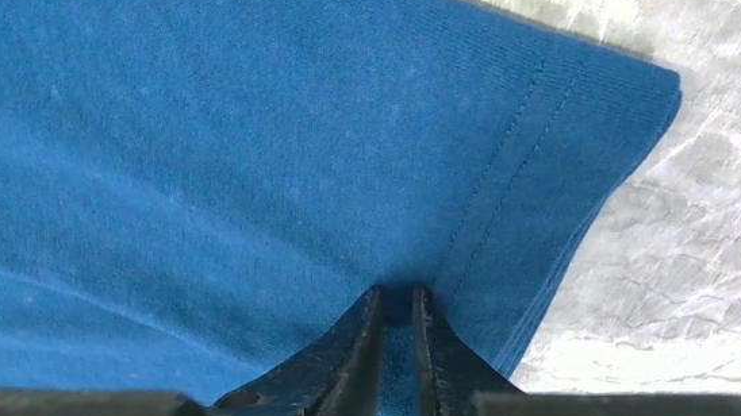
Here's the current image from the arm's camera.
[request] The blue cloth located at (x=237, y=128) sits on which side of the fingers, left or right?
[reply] I'd say left.
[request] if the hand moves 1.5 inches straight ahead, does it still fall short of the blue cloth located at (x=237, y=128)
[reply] No.
